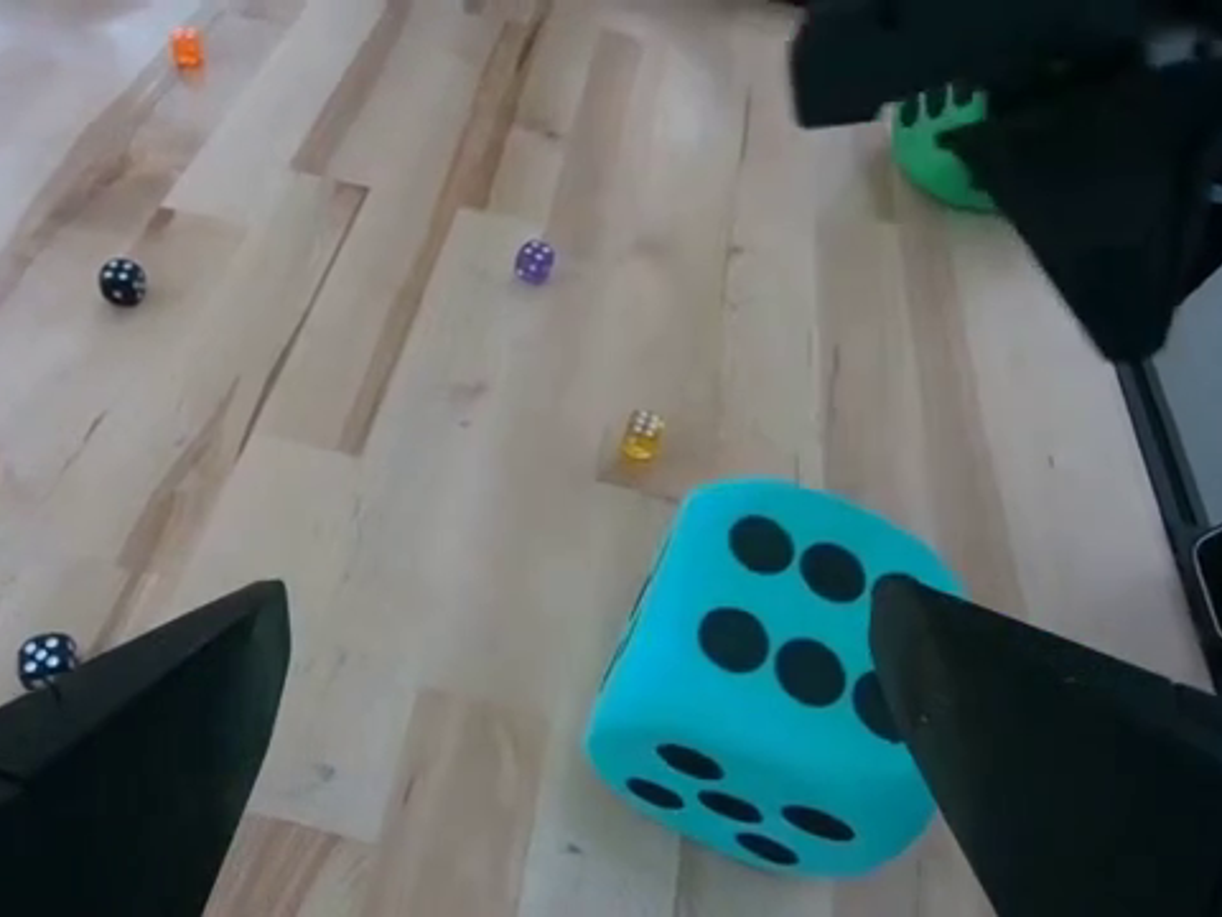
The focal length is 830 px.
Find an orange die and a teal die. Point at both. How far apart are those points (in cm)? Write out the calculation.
Orange die: pixel (194, 49), depth ≈ 44.5 cm
Teal die: pixel (744, 747), depth ≈ 18.6 cm
Difference in the image plane ≈ 36.7 cm
Depth difference = 44.5 - 18.6 = 25.9 cm
Distance = √(difference in the image plane² + depth difference²) = √(36.7² + 25.9²) = 44.9 cm
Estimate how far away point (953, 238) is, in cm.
42.7
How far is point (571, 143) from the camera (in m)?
0.44
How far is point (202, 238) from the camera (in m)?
0.37
